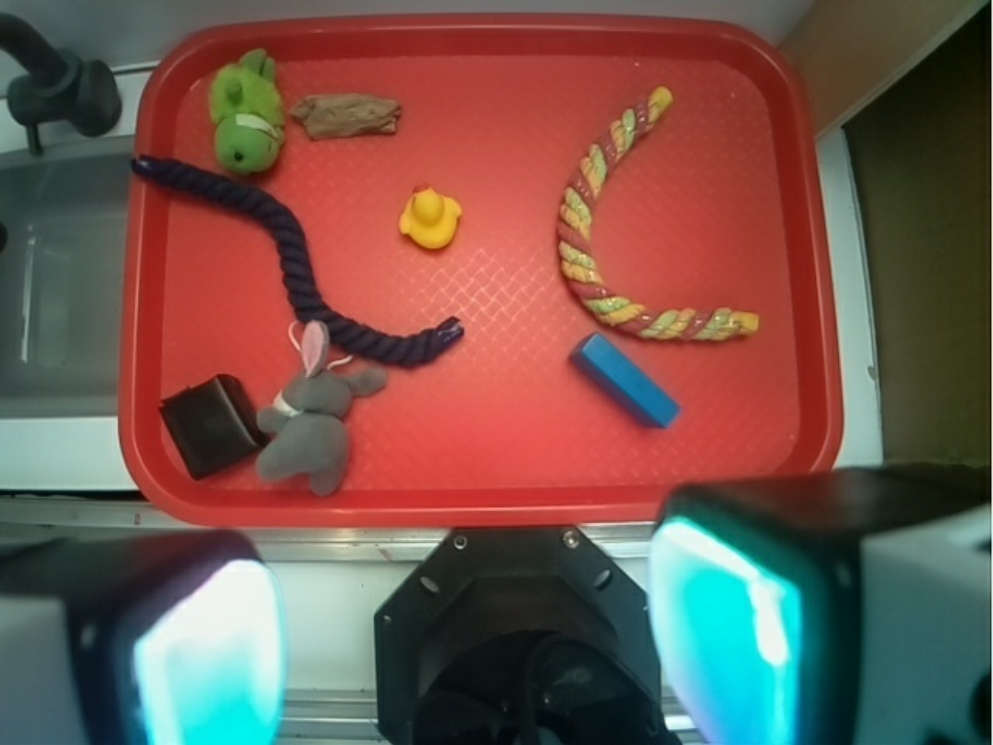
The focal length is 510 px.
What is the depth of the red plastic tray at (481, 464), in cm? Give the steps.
Real size ≈ 40.1 cm
Edge pixels: (126, 271), (827, 271)
Size in the image = 827 - 126 = 701 px
Distance from the camera = focal length × real size / size in the image = 510 × 40.1 / 701 = 29.2 cm
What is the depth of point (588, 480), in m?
0.29
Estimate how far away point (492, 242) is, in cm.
29.8
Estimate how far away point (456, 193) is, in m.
0.30
